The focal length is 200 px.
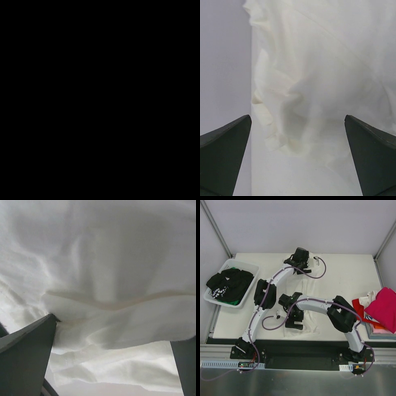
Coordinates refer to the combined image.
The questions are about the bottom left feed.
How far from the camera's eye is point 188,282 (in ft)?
0.34

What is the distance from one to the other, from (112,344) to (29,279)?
7.2cm

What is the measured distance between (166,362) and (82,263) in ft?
0.38

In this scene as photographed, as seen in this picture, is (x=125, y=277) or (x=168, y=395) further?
(x=168, y=395)

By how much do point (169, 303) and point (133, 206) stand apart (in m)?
0.06

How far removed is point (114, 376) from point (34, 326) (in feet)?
0.37

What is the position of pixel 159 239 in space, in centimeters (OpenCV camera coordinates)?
(3.1, -3.0, 9.7)

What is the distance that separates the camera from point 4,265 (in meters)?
0.13

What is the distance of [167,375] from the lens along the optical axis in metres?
0.18

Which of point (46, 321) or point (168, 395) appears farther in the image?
point (168, 395)

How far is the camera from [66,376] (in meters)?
0.21

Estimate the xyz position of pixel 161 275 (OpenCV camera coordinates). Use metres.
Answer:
(0.036, -0.013, 0.109)

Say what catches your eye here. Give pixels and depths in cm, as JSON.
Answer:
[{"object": "folded hem", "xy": [127, 305], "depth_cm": 12.9}]

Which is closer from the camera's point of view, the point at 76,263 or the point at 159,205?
the point at 159,205

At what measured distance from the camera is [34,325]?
0.12 meters

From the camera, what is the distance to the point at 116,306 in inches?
5.24

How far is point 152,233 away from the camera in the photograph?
0.10m

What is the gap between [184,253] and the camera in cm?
9.9
